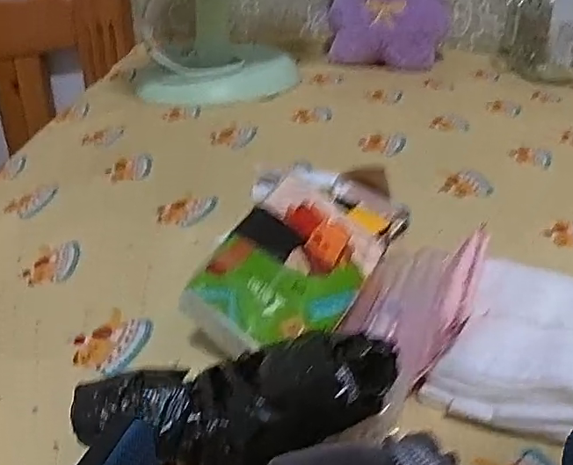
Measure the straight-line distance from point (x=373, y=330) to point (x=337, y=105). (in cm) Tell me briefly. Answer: About 32.2 cm, straight-line.
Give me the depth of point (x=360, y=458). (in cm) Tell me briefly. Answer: Depth: 13.8 cm.
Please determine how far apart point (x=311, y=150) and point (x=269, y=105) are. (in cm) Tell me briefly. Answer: Looks like 11.1 cm.
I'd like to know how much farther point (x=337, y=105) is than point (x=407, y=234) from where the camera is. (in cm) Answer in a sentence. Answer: Depth difference is 18.5 cm.
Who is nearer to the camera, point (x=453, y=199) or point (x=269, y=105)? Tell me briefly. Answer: point (x=453, y=199)
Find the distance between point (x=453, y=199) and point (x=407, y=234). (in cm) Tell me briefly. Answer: About 5.4 cm, straight-line.
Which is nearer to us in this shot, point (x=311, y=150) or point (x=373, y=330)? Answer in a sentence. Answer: It's point (x=373, y=330).
